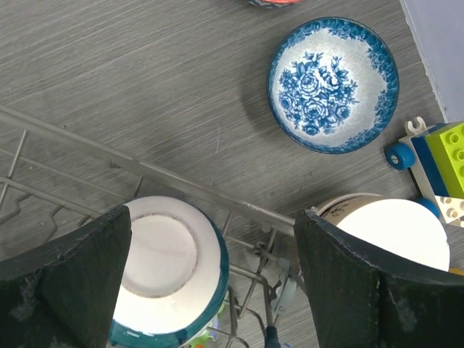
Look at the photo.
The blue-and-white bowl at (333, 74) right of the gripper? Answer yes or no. Yes.
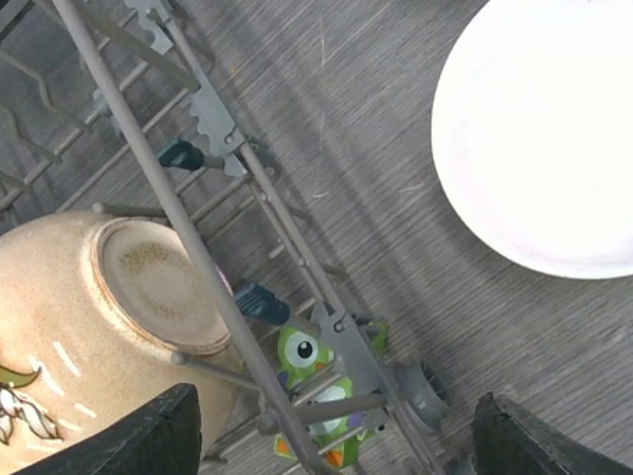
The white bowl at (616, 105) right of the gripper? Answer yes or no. Yes.
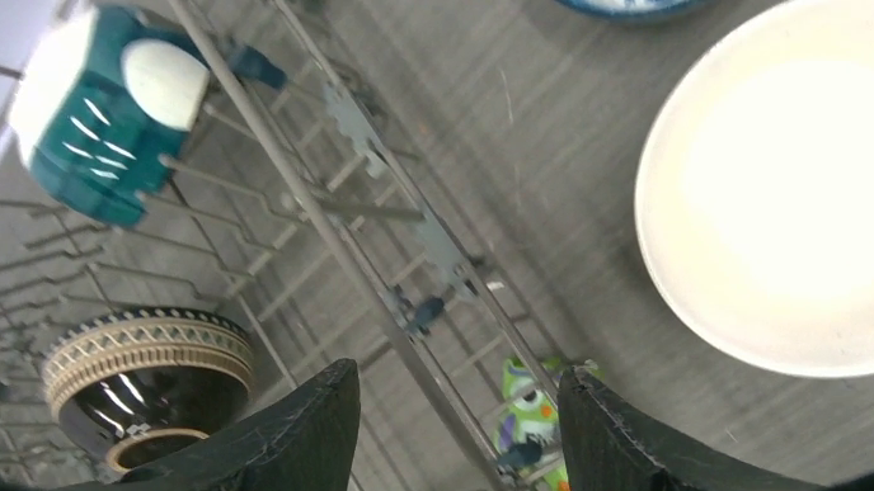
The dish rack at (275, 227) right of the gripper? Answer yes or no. No.
